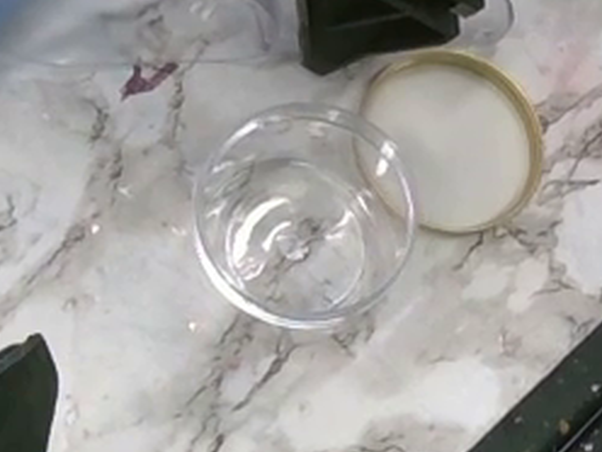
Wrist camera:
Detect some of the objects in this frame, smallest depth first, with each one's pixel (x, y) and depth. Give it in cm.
1. clear plastic cup: [304, 217], 40.6 cm
2. gold jar lid: [469, 137], 43.3 cm

